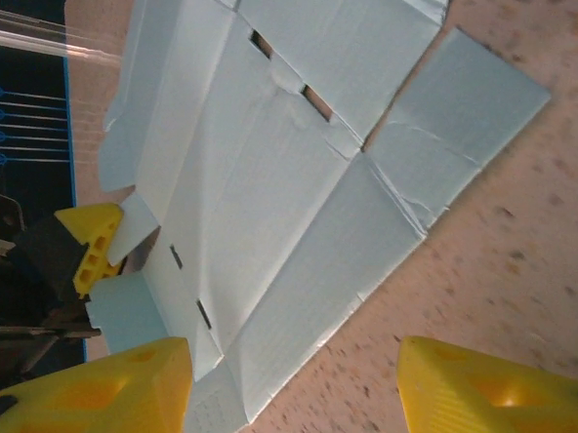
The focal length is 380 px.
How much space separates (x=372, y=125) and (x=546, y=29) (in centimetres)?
5.2

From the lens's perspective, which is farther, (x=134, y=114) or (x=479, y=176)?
(x=134, y=114)

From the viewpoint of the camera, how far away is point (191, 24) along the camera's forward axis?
231 mm

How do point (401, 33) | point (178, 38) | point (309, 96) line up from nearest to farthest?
point (401, 33), point (309, 96), point (178, 38)

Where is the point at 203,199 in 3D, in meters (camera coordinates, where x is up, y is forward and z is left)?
(0.010, 0.228, 0.051)

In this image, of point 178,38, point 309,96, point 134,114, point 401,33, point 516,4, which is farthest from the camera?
point 134,114

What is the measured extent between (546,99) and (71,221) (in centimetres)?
26.8

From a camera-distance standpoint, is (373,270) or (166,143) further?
(166,143)

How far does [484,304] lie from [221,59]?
17.4cm

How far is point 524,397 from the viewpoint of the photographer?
68mm

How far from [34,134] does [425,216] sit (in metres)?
0.714

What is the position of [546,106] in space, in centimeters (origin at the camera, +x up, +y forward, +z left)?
(2.5, 8.7, -5.9)

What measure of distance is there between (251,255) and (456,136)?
114 millimetres

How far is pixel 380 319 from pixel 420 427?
48 millimetres

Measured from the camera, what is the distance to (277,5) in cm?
16.4

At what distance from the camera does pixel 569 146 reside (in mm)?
84

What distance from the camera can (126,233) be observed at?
0.274 metres

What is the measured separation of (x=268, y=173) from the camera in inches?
6.86

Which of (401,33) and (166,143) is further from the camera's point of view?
(166,143)

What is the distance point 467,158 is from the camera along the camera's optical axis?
0.102 metres

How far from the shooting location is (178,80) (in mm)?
248

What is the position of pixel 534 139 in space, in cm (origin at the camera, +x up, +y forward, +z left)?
(1.8, 8.9, -5.8)

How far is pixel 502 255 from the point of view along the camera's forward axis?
96 mm
